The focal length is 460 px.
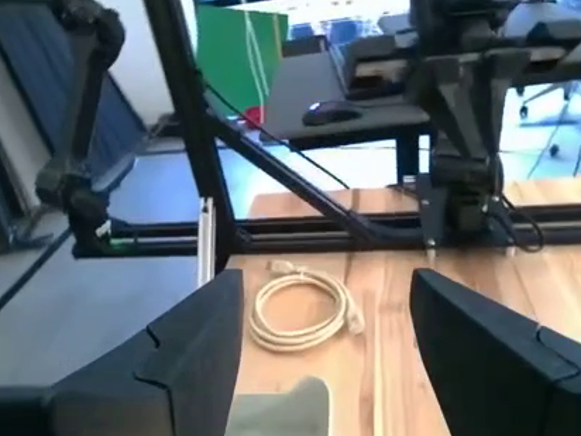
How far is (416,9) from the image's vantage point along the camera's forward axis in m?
0.364

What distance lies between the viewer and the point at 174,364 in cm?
6.3

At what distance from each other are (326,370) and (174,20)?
458 millimetres

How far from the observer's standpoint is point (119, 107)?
3.216 m

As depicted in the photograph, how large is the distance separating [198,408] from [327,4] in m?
3.654

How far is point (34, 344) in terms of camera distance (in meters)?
1.868

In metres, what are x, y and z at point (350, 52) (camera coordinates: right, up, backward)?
(0.047, 0.128, -0.351)

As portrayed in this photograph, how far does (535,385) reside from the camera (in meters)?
0.062

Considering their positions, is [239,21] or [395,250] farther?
[239,21]

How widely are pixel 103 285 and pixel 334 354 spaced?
6.094ft

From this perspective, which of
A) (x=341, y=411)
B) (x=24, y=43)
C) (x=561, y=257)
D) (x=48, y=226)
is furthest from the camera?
(x=48, y=226)

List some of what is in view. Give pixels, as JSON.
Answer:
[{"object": "beige coiled cable", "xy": [303, 305]}]

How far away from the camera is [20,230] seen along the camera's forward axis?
260.5cm

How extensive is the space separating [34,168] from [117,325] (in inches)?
55.74

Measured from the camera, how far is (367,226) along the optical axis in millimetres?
688

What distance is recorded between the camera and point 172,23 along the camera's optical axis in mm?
556

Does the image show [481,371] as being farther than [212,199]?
No

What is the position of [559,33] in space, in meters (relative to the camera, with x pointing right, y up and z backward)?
(0.209, 0.144, -0.349)
